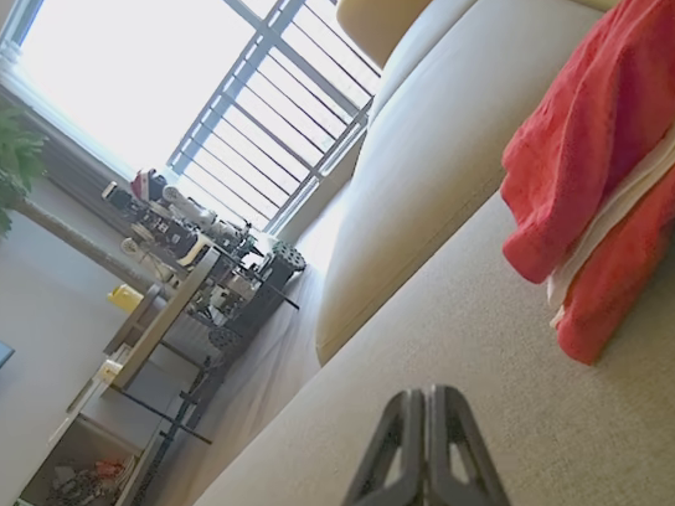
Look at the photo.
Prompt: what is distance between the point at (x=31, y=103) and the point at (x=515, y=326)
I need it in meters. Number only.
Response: 4.56

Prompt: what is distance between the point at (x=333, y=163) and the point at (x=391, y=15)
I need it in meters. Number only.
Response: 1.54

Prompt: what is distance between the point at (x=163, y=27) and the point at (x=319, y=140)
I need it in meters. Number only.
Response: 1.16

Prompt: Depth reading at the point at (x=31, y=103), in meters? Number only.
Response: 4.30

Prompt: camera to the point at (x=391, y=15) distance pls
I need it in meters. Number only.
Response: 2.95

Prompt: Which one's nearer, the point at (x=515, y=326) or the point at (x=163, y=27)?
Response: point at (x=515, y=326)

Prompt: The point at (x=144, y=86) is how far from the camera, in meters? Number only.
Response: 4.43

